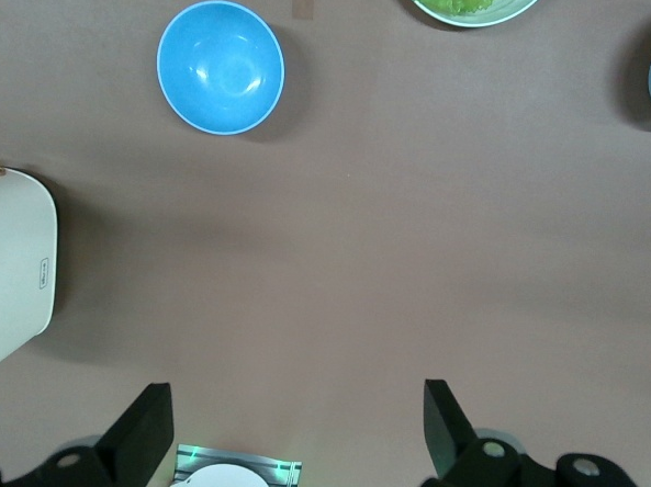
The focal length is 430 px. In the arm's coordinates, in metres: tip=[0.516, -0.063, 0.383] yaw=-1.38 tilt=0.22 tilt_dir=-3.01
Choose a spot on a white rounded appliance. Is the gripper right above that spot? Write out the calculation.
White rounded appliance: at (8, 278)
Spot straight below the gripper: (322, 184)
Gap right in the picture ≈ -0.340 m
Gap up in the picture ≈ -0.075 m
Picture right, in the arm's axes = (cos(yaw), sin(yaw)) = (cos(-1.38), sin(-1.38)) = (0.190, -0.982)
Picture up, in the arm's axes = (-sin(yaw), cos(yaw)) = (0.982, 0.190)
Move = gap right × picture right + gap up × picture up = -0.340 × (0.190, -0.982) + (-0.075) × (0.982, 0.190) = (-0.138, 0.320) m
Goal = tip + move = (0.516, -0.063) + (-0.138, 0.320) = (0.378, 0.257) m
Distance to move = √((-0.138)² + 0.320²) = 0.348 m
Lined up (within 0.02 m)? 0.348 ≥ 0.02, so no
